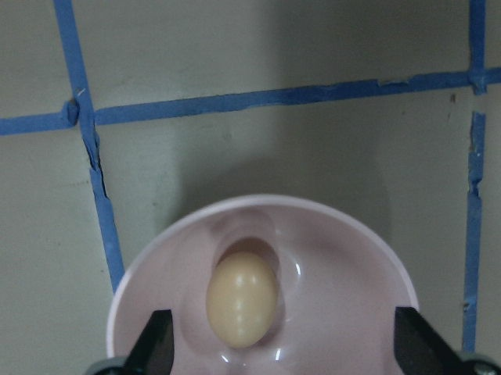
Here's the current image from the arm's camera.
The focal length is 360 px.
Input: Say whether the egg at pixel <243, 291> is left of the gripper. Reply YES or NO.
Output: YES.
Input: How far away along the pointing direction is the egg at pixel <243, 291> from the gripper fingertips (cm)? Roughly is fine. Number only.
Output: 4
